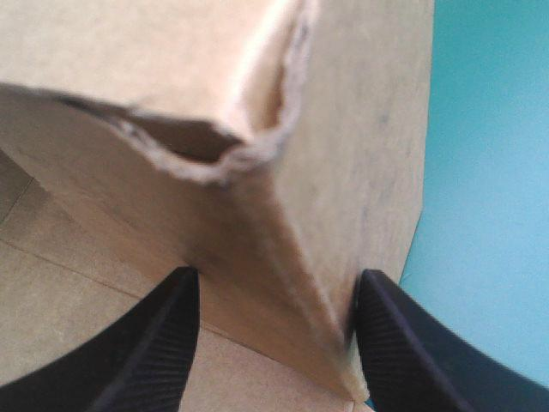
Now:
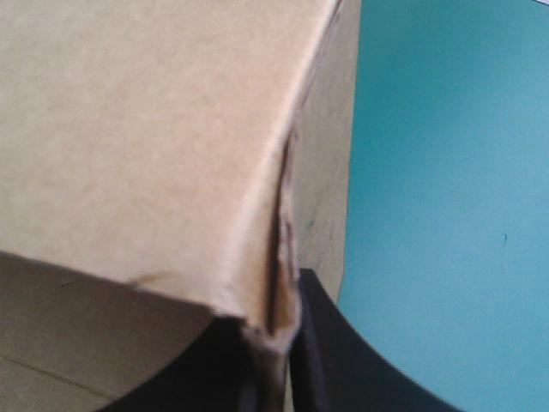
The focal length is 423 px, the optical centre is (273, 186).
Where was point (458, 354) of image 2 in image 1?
[526, 265]
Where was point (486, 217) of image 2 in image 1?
out of view
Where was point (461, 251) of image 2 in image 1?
[532, 161]
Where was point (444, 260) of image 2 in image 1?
[513, 172]
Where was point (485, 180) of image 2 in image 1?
out of view
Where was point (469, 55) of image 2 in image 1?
out of view
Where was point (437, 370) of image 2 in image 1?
[501, 281]
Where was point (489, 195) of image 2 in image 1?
out of view
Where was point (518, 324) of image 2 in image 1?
out of view
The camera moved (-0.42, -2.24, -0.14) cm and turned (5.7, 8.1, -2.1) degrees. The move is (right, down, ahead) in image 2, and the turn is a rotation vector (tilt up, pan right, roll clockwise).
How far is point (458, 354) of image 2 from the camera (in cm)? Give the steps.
Match in image 1: (526, 265)
Lens distortion: small
With the camera's turn undone = (526, 265) rotated by (-5.7, -8.1, 2.1) degrees = (452, 310)
Shift in y = 310 − 354 = -44 px
Pixels from centre = 310 − 186 = 124 px
Depth = (focal length × move down − pixels from centre × move ahead) / shift = (423 × (-2.24) − 124 × (-0.14)) / (-44) = (-947.52 − (-17.36)) / (-44) = -930.16 / (-44) = 21.1 cm
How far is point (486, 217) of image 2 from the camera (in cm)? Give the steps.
Match in image 1: out of view, so can't triangulate
Depth ≈ 25.2 cm
